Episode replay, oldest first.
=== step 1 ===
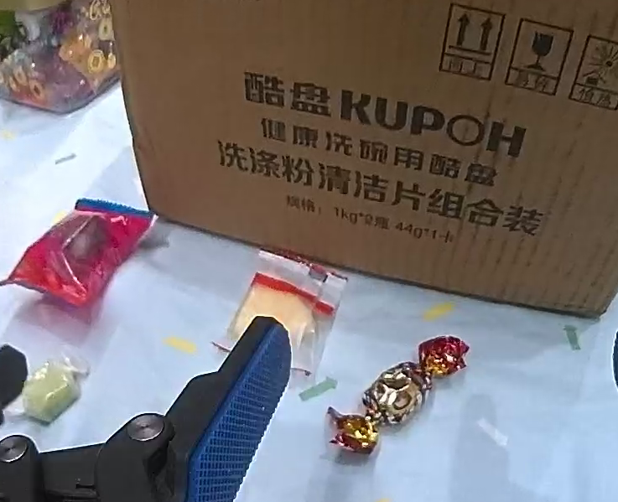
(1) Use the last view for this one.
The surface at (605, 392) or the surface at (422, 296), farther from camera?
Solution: The surface at (422, 296).
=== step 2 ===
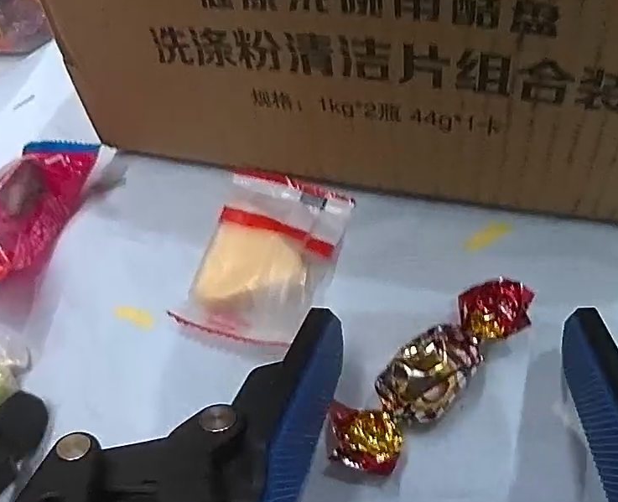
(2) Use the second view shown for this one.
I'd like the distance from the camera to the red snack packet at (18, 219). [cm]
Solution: 16.8 cm.
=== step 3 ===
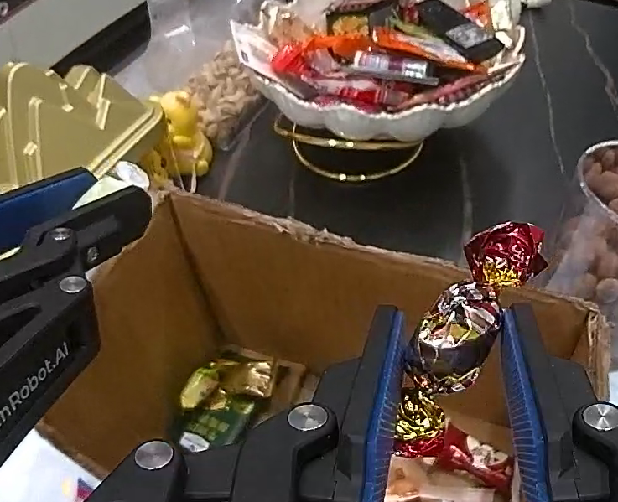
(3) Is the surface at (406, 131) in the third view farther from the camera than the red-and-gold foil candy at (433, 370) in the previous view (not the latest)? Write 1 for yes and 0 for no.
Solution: 1
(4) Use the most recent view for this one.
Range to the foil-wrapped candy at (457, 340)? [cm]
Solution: 11.0 cm.
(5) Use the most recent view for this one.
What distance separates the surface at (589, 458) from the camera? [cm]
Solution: 6.7 cm.
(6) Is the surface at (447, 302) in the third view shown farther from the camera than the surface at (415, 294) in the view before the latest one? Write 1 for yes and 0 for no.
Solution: 0
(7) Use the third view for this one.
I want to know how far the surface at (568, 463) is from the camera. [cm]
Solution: 6.7 cm.
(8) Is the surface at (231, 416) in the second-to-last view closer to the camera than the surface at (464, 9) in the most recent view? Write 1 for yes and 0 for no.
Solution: 1
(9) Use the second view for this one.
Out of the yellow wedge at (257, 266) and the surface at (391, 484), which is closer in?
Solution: The surface at (391, 484).
